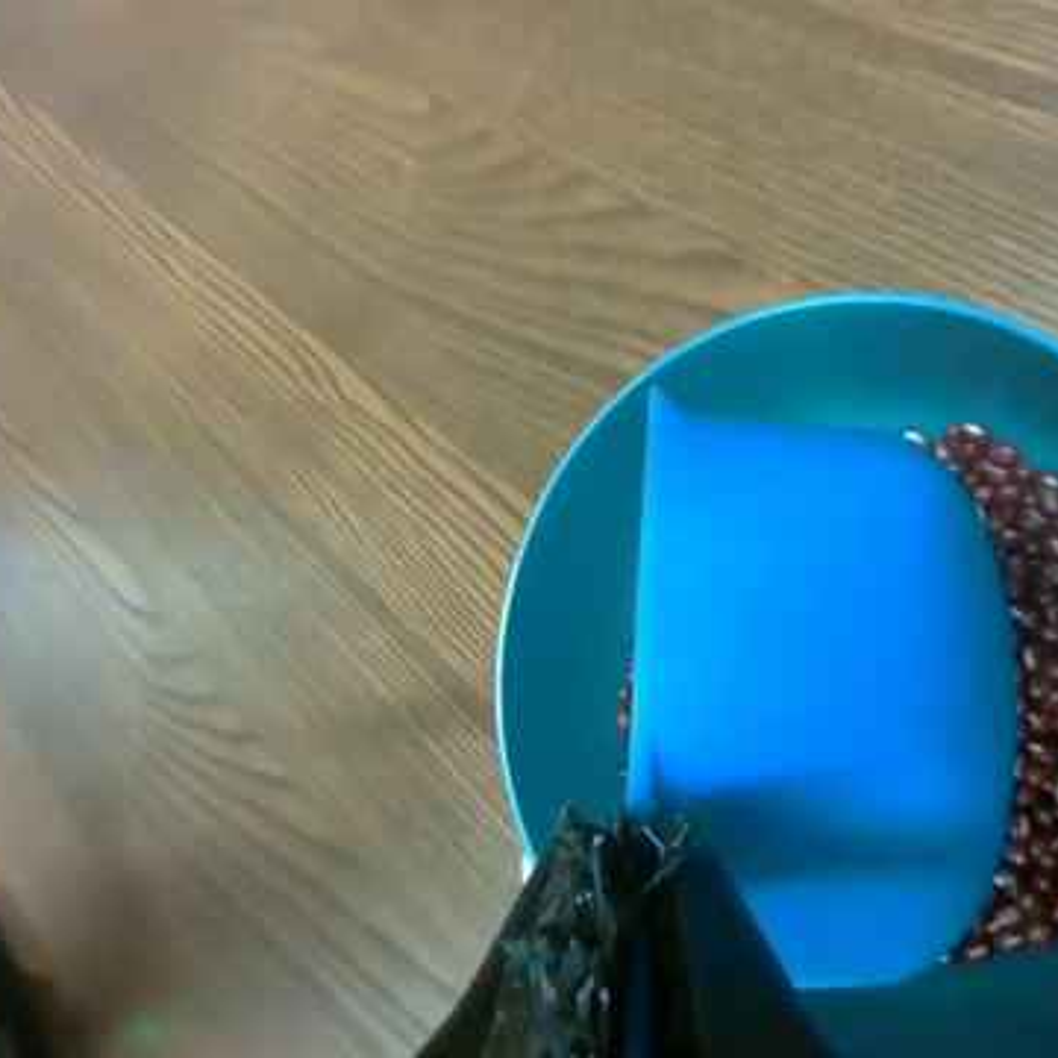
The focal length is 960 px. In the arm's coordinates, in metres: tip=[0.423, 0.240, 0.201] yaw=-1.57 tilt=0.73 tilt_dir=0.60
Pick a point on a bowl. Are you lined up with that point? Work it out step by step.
Bowl: at (889, 362)
Going straight down, the gripper lands at: (978, 744)
Gap right in the image ≈ -0.004 m
Gap up in the image ≈ 0.093 m
Image right, in the arm's axes = (cos(yaw), sin(yaw)) = (cos(-1.57), sin(-1.57)) = (0.001, -1.000)
Image up, in the arm's axes = (-sin(yaw), cos(yaw)) = (1.000, 0.001)
Move = gap right × image right + gap up × image up = -0.004 × (0.001, -1.000) + 0.093 × (1.000, 0.001) = (0.093, 0.004) m
Target = tip + move = (0.423, 0.240) + (0.093, 0.004) = (0.516, 0.244) m
Length of the move = √(0.093² + 0.004²) = 0.093 m
Lined up (within 0.02 m)? 0.093 ≥ 0.02, so no
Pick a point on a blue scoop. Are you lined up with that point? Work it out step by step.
Blue scoop: at (824, 674)
Going straight down, the gripper lands at: (978, 744)
Gap right in the image ≈ 0.013 m (as if seen from straight overhead; perspective puts the point's pixel left of the landing spot)
Gap up in the image ≈ 0.020 m
Image right, in the arm's axes = (cos(yaw), sin(yaw)) = (cos(-1.57), sin(-1.57)) = (0.001, -1.000)
Image up, in the arm's axes = (-sin(yaw), cos(yaw)) = (1.000, 0.001)
Move = gap right × image right + gap up × image up = 0.013 × (0.001, -1.000) + 0.020 × (1.000, 0.001) = (0.020, -0.013) m
Target = tip + move = (0.423, 0.240) + (0.020, -0.013) = (0.443, 0.227) m
Length of the move = √(0.020² + (-0.013)²) = 0.024 m
Lined up (within 0.02 m)? 0.024 ≥ 0.02, so no
